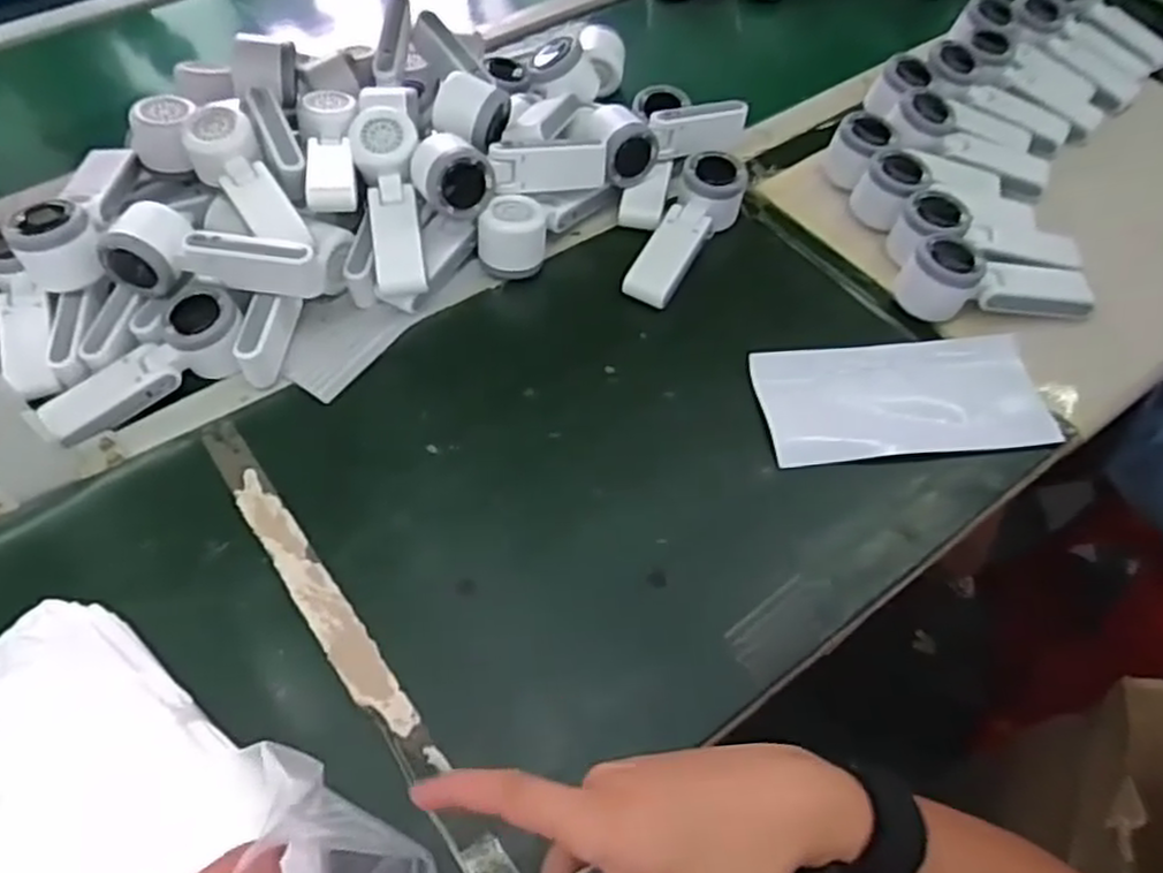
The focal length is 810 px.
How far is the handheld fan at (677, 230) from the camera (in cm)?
73.1
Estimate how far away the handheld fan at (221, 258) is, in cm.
64.3
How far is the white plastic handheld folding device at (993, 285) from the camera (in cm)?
69.3
